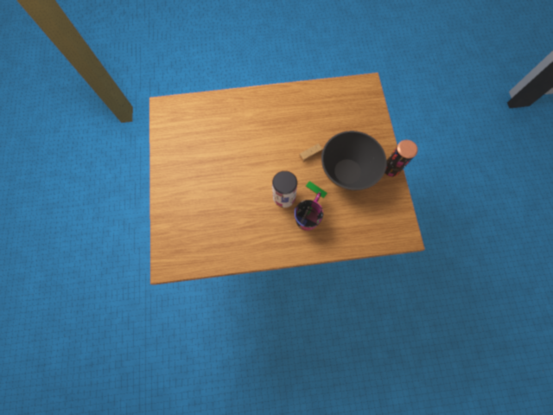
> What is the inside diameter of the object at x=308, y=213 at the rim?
7.3cm
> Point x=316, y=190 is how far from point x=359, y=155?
16.7cm
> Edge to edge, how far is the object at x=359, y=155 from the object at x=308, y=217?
4.2cm
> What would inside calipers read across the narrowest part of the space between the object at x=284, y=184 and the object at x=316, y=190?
3.9cm
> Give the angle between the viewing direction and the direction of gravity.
17 deg
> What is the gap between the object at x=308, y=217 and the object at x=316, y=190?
2.2cm
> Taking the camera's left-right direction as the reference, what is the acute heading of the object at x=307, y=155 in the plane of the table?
31 deg
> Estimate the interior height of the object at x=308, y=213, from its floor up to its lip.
6.2cm
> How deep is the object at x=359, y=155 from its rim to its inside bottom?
8.2cm
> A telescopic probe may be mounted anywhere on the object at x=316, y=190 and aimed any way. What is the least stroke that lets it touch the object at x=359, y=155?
3.7cm
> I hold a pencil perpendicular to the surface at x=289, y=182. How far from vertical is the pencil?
0 deg
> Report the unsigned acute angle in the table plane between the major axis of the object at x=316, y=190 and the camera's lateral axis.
37 deg
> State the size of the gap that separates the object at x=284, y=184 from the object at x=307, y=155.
9.3cm
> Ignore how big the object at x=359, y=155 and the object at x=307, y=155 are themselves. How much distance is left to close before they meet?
3.3cm
